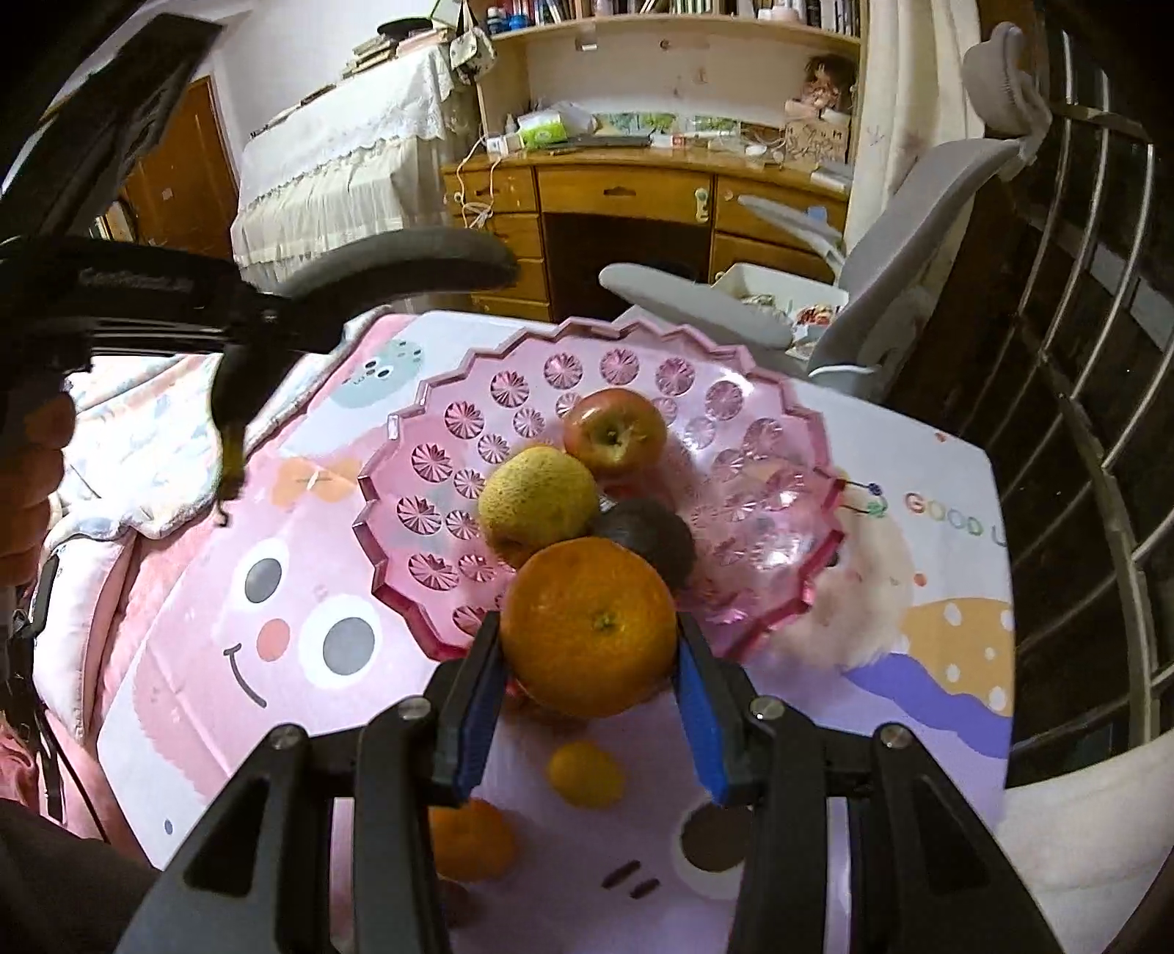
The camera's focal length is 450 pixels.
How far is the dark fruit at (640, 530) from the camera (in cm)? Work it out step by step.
Real size: about 5.0 cm
Endpoints: (608, 507), (692, 567)
Size in pixels = sqrt((692 - 608)^2 + (567 - 507)^2) = 103 px
Depth = focal length * real size / size in pixels = 450 * 5.0 / 103 = 21.8 cm
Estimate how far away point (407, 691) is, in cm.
23.0
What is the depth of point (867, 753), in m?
0.07
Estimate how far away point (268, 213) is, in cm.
127.3
